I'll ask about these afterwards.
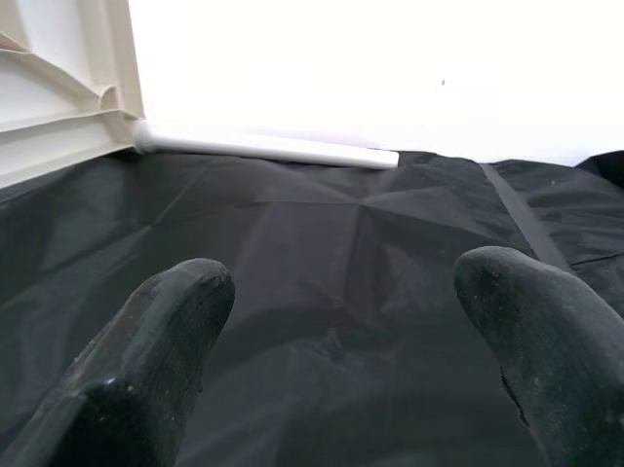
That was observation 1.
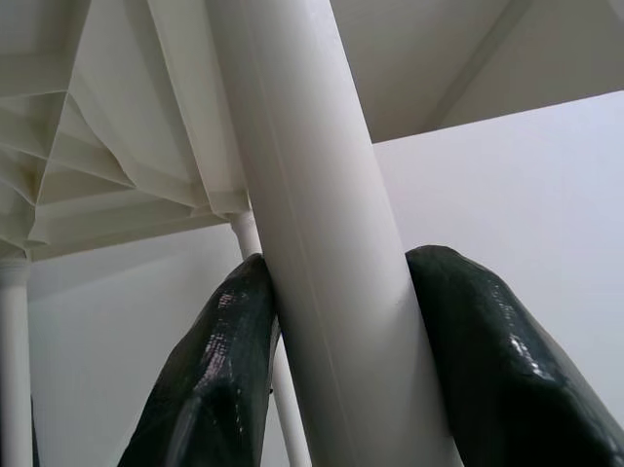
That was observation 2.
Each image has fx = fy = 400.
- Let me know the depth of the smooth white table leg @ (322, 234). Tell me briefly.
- 0.078 m or so.
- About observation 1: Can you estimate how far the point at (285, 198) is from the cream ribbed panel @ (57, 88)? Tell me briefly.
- It's about 0.311 m.
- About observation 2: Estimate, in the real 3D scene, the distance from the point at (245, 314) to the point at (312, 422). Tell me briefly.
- I get 0.027 m.
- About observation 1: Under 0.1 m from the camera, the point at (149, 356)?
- yes
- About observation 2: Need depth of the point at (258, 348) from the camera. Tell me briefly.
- Somewhere near 0.068 m.
